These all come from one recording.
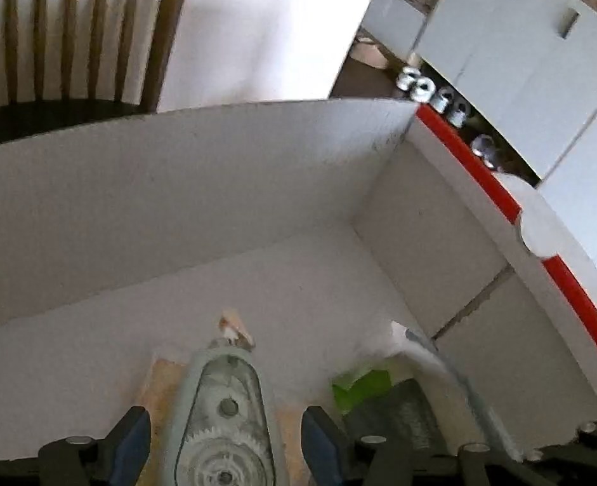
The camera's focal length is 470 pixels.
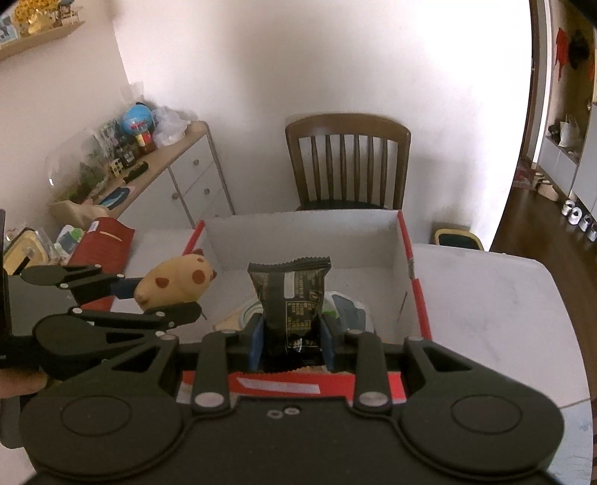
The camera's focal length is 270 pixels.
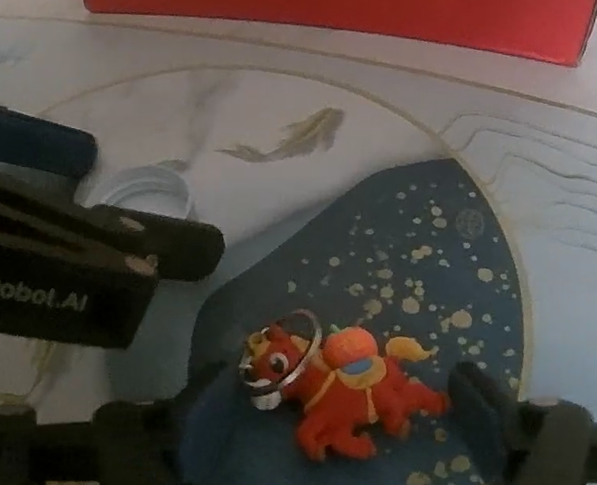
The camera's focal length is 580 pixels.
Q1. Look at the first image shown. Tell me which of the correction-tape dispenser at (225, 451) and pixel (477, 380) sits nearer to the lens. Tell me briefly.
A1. Going with the correction-tape dispenser at (225, 451).

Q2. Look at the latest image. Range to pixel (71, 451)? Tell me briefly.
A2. I'd say 0.085 meters.

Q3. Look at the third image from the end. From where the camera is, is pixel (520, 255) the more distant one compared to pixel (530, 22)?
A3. No.

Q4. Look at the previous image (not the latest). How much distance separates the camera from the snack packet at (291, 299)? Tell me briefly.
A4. Estimated at 0.130 meters.

